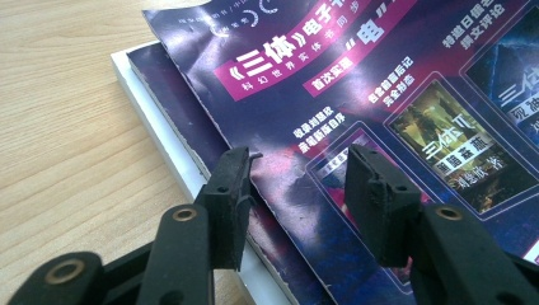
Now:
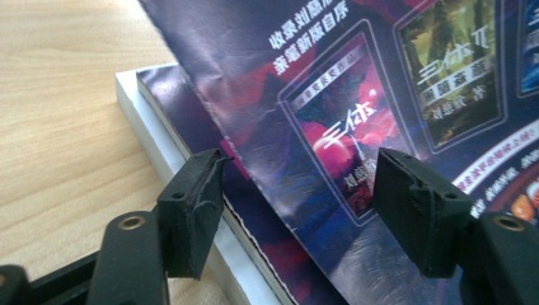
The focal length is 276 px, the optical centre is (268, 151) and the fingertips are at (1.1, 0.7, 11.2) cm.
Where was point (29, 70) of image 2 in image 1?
[39, 59]
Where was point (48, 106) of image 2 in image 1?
[57, 90]
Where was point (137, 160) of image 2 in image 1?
[137, 133]
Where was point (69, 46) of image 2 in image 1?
[73, 32]
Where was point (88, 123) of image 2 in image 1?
[92, 103]
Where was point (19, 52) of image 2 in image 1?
[29, 43]
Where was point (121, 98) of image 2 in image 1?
[119, 78]
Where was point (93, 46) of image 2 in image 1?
[95, 30]
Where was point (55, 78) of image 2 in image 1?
[62, 63]
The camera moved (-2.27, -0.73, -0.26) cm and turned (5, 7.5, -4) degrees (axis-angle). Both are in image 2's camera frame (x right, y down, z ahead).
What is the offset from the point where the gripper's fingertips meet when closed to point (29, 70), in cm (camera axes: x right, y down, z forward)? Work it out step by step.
Match in image 1: (39, 59)
Lens distortion: small
With the camera's turn undone = (39, 59) rotated by (-5, -7.5, 4) degrees = (-14, 57)
Parallax in x = -14 - 29 = -43 px
Pixels from centre = -14 - 268 = -282 px
Depth = (focal length * move right - pixels from centre * move ahead) / parallax = (276 * (-2.27) - (-282) * (-0.26)) / (-43) = (-626.52 - 73.32) / (-43) = -699.84 / (-43) = 16.3 cm
Right of the camera = (x - centre x) * depth / focal length = (29 - 268) * 16.3 / 276 = -14.1 cm
Down from the camera = (y - centre y) * depth / focal length = (70 - 151) * 16.3 / 276 = -4.8 cm
From the fingertips = (right, down, depth) - fingertips = (-14.1, -4.8, 16.3) - (1.1, 0.7, 11.2) = (-15.2, -5.5, 5.1) cm
Would the fingertips close on that exact spot? no
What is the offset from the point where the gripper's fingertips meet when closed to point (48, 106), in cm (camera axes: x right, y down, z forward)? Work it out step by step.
Match in image 1: (57, 90)
Lens distortion: small
With the camera's turn undone = (57, 90) rotated by (-5, -7.5, 4) degrees = (3, 92)
Parallax in x = 3 - 48 = -45 px
Pixels from centre = 3 - 268 = -265 px
Depth = (focal length * move right - pixels from centre * move ahead) / parallax = (276 * (-2.27) - (-265) * (-0.26)) / (-45) = (-626.52 - 68.9) / (-45) = -695.42 / (-45) = 15.5 cm
Right of the camera ≈ -12.5 cm
Down from the camera ≈ -2.6 cm
From the fingertips = (right, down, depth) - fingertips = (-12.5, -2.6, 15.5) - (1.1, 0.7, 11.2) = (-13.6, -3.3, 4.3) cm
Would the fingertips close on that exact spot? no
